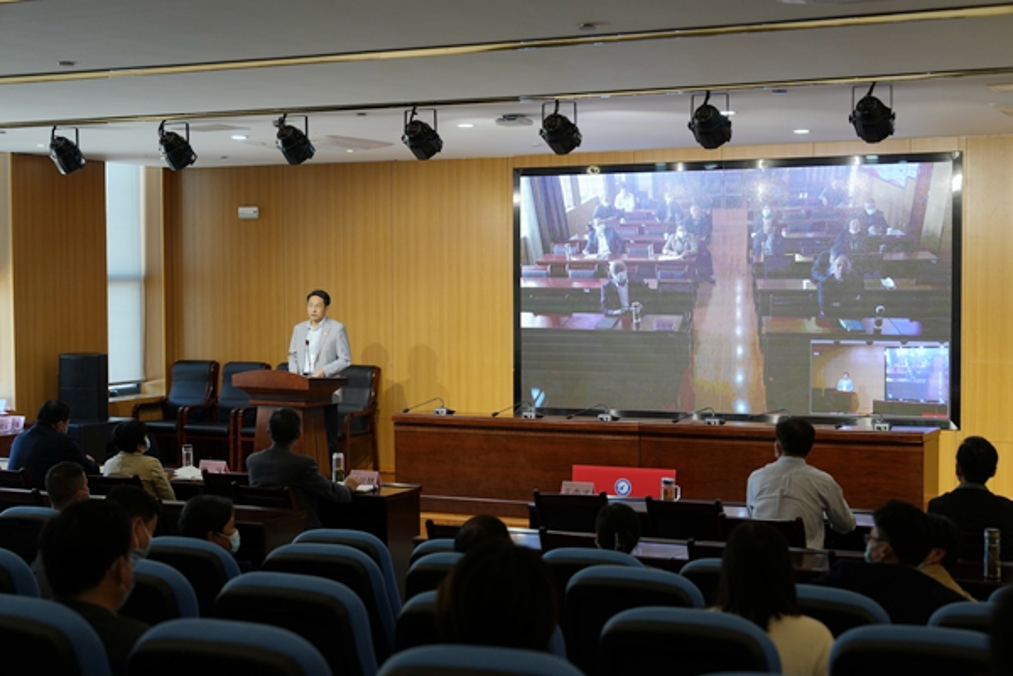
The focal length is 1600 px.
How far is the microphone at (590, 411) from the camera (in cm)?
1218.1
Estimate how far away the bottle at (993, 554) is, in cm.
680.5
